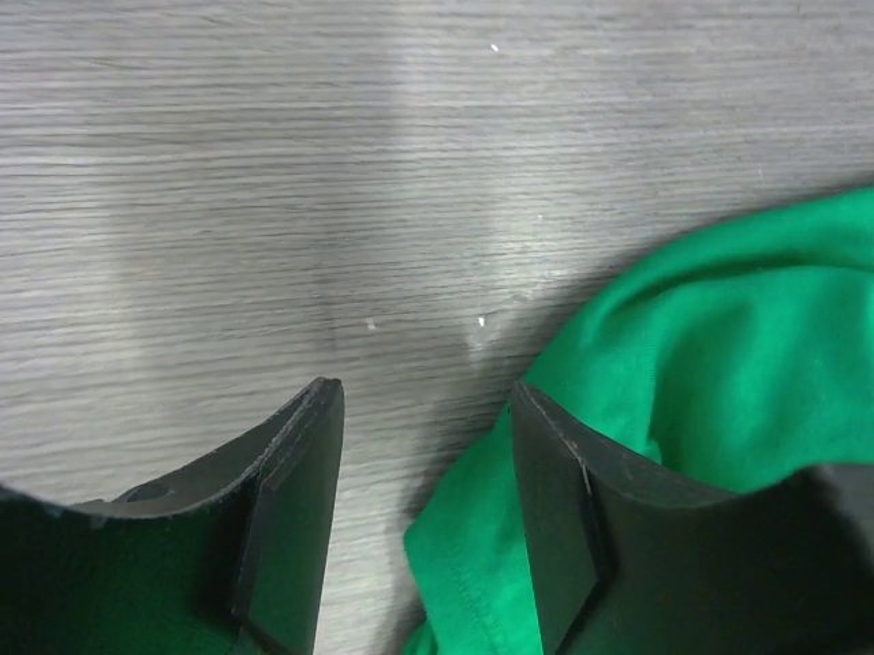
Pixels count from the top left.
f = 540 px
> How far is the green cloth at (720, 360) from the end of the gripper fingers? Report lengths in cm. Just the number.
8.8
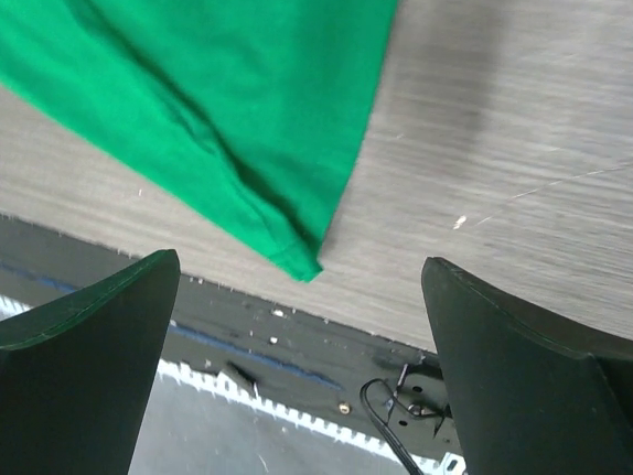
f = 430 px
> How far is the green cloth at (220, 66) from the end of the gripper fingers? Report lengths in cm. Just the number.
11.4
